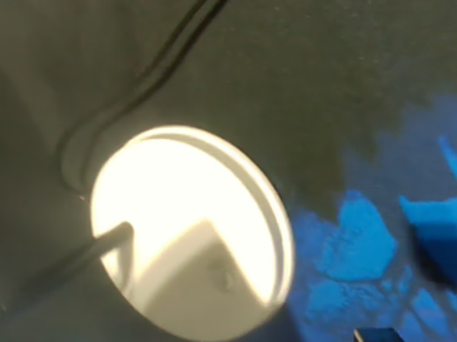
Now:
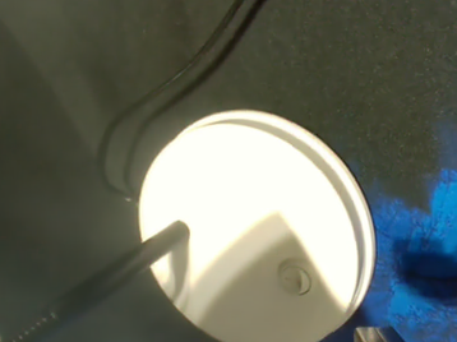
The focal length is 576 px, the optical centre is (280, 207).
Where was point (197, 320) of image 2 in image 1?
[143, 310]
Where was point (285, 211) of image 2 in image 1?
[213, 218]
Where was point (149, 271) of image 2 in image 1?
[101, 263]
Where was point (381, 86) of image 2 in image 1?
[297, 114]
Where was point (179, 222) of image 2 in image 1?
[125, 223]
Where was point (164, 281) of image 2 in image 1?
[113, 273]
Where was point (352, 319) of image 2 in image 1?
[277, 314]
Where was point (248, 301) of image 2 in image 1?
[183, 295]
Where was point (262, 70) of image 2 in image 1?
[199, 93]
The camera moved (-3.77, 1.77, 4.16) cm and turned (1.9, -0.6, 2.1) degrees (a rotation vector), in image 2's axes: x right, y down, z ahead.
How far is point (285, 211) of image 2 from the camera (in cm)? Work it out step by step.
In image 1: (213, 218)
Lens distortion: small
Corrected for the turn = (213, 218) rotated by (-1.9, 0.6, -2.1) degrees = (220, 239)
Disparity in x = 220 − 285 = -65 px
Pixels from centre = 220 − 280 = -60 px
Depth = (focal length × move right − pixels from centre × move ahead) / disparity = (576 × (-3.77) − (-60) × 4.16) / (-65) = (-2171.52 − (-249.6)) / (-65) = -1921.92 / (-65) = 29.6 cm
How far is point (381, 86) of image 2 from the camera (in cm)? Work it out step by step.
In image 1: (297, 114)
Lens distortion: small
Corrected for the turn = (297, 114) rotated by (-1.9, 0.6, -2.1) degrees = (300, 133)
Disparity in x = 300 − 381 = -81 px
Pixels from centre = 300 − 280 = 20 px
Depth = (focal length × move right − pixels from centre × move ahead) / disparity = (576 × (-3.77) − 20 × 4.16) / (-81) = (-2171.52 − 83.2) / (-81) = -2254.72 / (-81) = 27.8 cm
